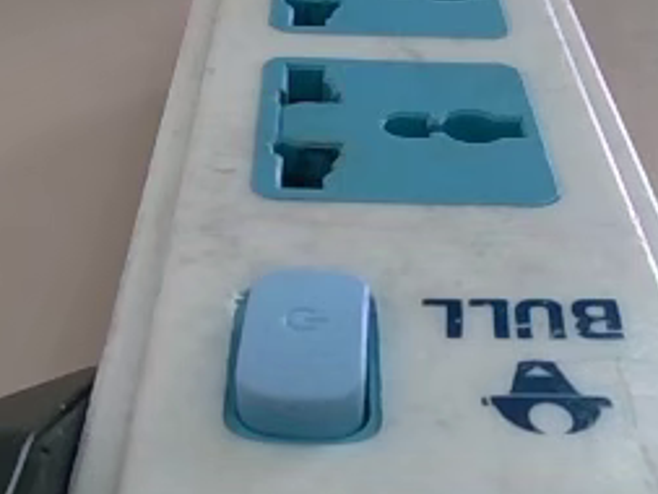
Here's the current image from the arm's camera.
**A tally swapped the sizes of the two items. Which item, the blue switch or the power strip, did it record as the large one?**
The blue switch.

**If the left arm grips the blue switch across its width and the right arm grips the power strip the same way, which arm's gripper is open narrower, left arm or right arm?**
Left arm.

